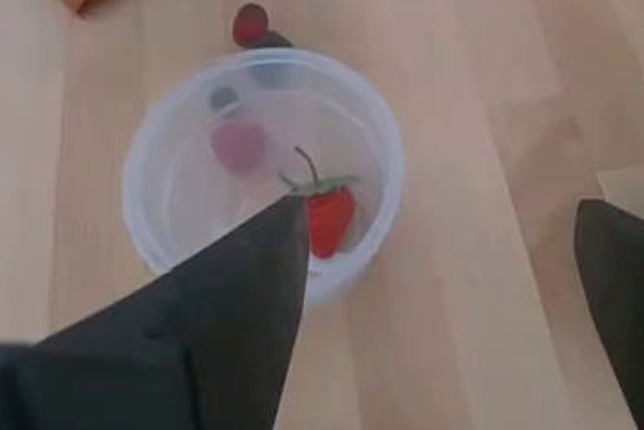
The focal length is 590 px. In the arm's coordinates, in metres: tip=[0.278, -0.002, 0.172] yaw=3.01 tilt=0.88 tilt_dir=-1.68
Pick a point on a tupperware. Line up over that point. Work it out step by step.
Tupperware: at (261, 174)
Spot straight below the gripper: (430, 375)
Gap right in the image ≈ -0.085 m
Gap up in the image ≈ 0.095 m
Image right, in the arm's axes = (cos(yaw), sin(yaw)) = (cos(3.01), sin(3.01)) = (-0.991, 0.131)
Image up, in the arm's axes = (-sin(yaw), cos(yaw)) = (-0.131, -0.991)
Move = gap right × image right + gap up × image up = -0.085 × (-0.991, 0.131) + 0.095 × (-0.131, -0.991) = (0.072, -0.105) m
New position = tip + move = (0.278, -0.002) + (0.072, -0.105) = (0.350, -0.107) m
Length of the move = √(0.072² + (-0.105)²) = 0.127 m
Lined up already (within 0.02 m)? 0.127 ≥ 0.02, so no
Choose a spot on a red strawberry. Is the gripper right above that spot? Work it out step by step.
Red strawberry: at (328, 214)
Spot straight below the gripper: (430, 375)
Gap right in the image ≈ -0.047 m
Gap up in the image ≈ 0.068 m
Image right, in the arm's axes = (cos(yaw), sin(yaw)) = (cos(3.01), sin(3.01)) = (-0.991, 0.131)
Image up, in the arm's axes = (-sin(yaw), cos(yaw)) = (-0.131, -0.991)
Move = gap right × image right + gap up × image up = -0.047 × (-0.991, 0.131) + 0.068 × (-0.131, -0.991) = (0.038, -0.074) m
New position = tip + move = (0.278, -0.002) + (0.038, -0.074) = (0.316, -0.076) m
Length of the move = √(0.038² + (-0.074)²) = 0.083 m
Lined up (within 0.02 m)? 0.083 ≥ 0.02, so no
